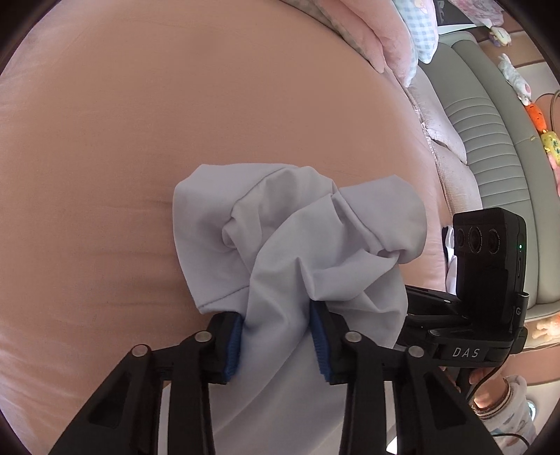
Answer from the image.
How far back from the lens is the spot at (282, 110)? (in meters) About 0.162 metres.
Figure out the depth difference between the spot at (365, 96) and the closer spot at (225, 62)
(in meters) About 0.135 metres.
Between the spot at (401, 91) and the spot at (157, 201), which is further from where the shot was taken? The spot at (401, 91).
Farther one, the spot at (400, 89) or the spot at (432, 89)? The spot at (432, 89).
